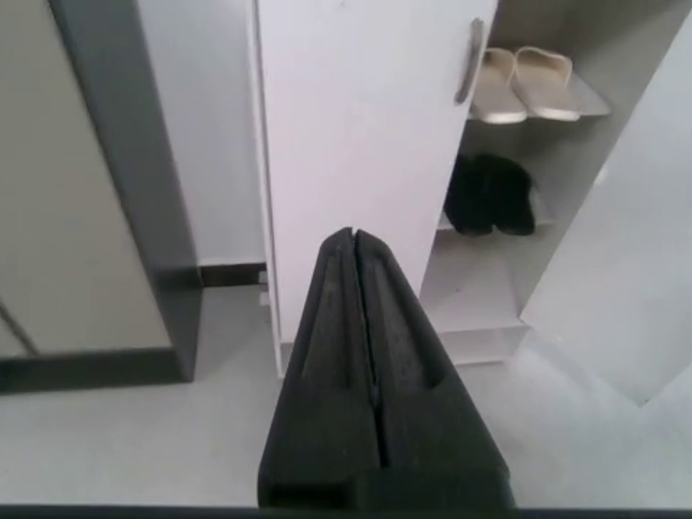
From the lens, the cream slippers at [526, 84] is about 64.0cm away.
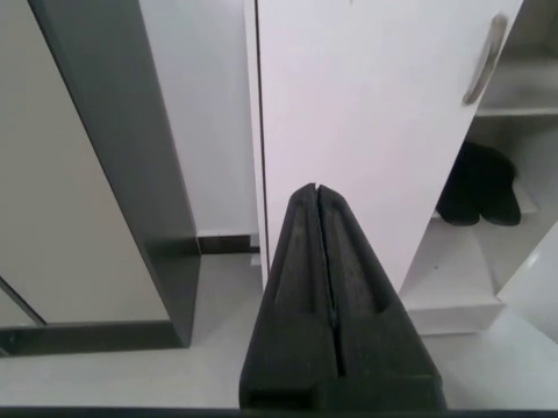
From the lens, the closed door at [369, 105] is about 39.6cm away.
